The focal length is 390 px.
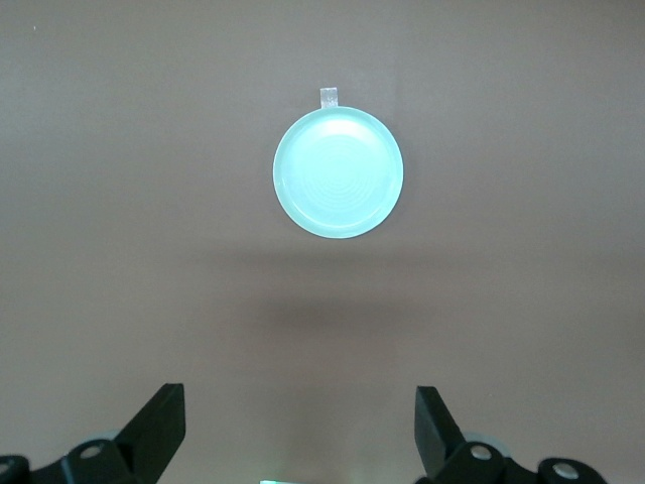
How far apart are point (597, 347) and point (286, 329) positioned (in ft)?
1.61

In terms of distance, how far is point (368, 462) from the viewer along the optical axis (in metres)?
0.67

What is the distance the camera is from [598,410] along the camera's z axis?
24.94 inches

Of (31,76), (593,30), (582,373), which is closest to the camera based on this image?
(593,30)

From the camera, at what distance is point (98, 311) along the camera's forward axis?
2.067ft

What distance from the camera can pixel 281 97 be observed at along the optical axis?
54.4cm

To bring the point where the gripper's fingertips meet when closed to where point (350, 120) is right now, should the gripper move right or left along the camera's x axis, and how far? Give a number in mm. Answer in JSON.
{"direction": "right", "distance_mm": 45}

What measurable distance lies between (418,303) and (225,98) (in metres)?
0.41

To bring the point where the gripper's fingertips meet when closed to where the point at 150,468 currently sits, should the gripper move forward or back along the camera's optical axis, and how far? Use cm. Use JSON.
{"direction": "back", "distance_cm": 4.2}

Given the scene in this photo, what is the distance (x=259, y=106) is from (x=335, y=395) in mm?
468

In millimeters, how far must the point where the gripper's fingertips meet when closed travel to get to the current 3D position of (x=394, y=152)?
445

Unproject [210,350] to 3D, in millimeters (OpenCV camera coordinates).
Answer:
(-189, 170, 638)

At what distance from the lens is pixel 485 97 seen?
1.744 ft

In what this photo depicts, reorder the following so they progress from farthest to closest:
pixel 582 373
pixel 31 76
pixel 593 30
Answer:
pixel 582 373 > pixel 31 76 > pixel 593 30

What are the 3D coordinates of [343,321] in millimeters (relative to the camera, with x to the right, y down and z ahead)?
(28, 118, 616)

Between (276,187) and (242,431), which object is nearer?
(276,187)

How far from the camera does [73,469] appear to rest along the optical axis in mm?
97

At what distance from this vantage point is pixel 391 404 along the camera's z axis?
2.120 ft

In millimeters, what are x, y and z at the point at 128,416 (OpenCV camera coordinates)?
(-343, 297, 674)

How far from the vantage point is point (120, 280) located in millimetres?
616

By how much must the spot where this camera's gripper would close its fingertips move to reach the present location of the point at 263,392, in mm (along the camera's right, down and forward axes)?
(-94, 183, 488)

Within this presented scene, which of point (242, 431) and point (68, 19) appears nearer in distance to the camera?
point (68, 19)

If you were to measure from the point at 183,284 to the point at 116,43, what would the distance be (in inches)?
13.99

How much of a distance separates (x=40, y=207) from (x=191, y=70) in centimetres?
31.7

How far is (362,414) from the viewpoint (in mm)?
653

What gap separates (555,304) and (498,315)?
88 mm

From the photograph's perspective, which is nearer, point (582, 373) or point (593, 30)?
point (593, 30)
